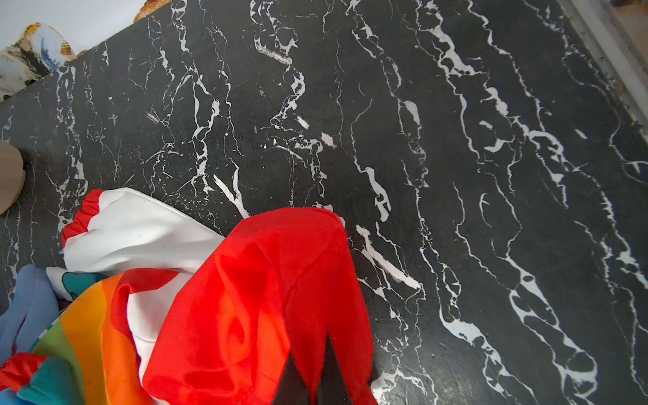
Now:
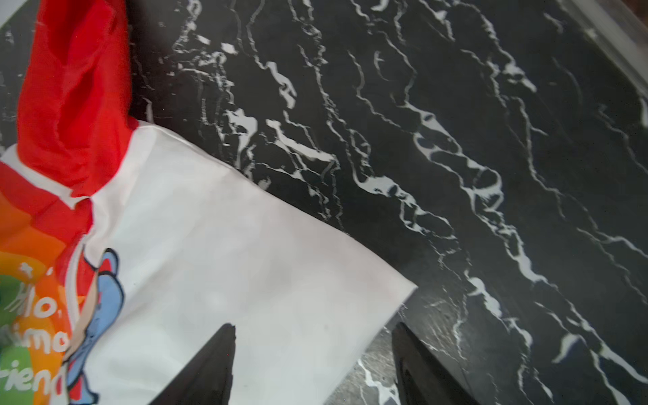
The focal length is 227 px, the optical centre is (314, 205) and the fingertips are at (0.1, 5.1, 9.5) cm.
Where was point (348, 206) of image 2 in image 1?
[429, 341]
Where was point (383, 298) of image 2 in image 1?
out of view
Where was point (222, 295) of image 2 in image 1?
out of view
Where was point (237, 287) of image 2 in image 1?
out of view
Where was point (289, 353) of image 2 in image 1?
out of view
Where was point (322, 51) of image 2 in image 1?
[424, 173]
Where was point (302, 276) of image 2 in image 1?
out of view
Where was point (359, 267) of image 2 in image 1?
out of view
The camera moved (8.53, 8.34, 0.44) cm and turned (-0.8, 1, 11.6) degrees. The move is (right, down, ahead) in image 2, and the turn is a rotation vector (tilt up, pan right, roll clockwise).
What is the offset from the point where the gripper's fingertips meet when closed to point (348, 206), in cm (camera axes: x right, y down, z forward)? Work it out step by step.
Match in image 1: (429, 341)
Lens distortion: small, but non-square pixels can throw off triangulation
Depth by eye ≈ 19.2 cm
Right of the camera = (x - centre x) × depth / focal length = (348 - 314) × 19.2 / 227 = 2.9 cm
Down from the camera = (y - centre y) × depth / focal length = (206 - 205) × 19.2 / 227 = 0.1 cm
From the fingertips = (right, down, depth) - fingertips = (2.9, 0.1, 19.2) - (0.1, 5.1, 9.5) = (2.8, -5.0, 9.7) cm
If I closed now, would that point be between the fingertips? no
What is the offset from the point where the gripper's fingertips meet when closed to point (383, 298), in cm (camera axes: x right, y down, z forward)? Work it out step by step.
Match in image 1: out of view, so can't triangulate
Depth by eye ≈ 15.1 cm
Right of the camera ≈ 4.6 cm
Down from the camera ≈ 5.8 cm
From the fingertips = (right, down, depth) - fingertips = (4.6, 5.8, 15.1) - (0.1, 5.1, 9.5) = (4.5, 0.7, 5.6) cm
If I closed now, would that point be between the fingertips? no
